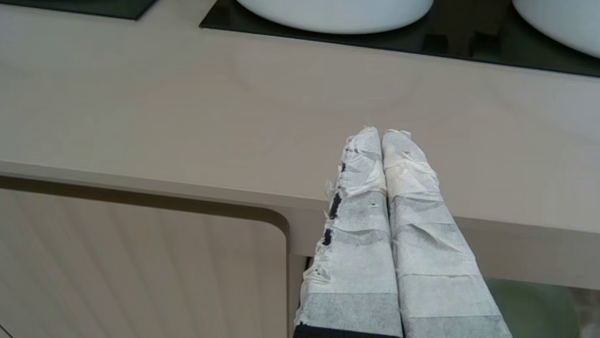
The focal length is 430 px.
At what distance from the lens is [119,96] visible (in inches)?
16.54

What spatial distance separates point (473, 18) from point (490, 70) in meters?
0.137

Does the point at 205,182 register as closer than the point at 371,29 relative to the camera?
Yes

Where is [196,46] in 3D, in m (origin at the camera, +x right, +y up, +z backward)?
(-0.117, 0.142, -0.494)

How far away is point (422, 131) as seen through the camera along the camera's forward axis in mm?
395

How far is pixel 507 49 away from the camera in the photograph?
0.519 metres

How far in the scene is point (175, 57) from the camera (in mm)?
474

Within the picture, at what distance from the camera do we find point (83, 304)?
511 mm

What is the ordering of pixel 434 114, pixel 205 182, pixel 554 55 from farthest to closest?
pixel 554 55
pixel 434 114
pixel 205 182

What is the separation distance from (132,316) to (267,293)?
0.191 m

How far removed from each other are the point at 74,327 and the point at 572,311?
0.761m

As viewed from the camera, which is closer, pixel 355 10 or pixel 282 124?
pixel 282 124

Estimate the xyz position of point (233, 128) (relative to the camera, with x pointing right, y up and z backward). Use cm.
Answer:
(-5.9, 3.7, -38.8)

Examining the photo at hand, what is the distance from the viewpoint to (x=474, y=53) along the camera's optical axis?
508 millimetres

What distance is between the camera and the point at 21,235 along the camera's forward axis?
1.380 ft

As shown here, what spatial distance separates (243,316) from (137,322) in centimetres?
14.3

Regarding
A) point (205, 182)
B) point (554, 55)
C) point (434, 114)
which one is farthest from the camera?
point (554, 55)

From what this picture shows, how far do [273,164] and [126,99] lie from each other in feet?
0.550

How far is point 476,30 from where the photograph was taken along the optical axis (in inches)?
21.76

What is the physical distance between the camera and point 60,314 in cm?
53.8

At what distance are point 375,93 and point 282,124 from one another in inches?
4.39

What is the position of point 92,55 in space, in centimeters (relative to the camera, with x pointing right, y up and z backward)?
(-22.2, 12.2, -47.3)

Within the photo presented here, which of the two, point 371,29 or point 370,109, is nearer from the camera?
point 370,109
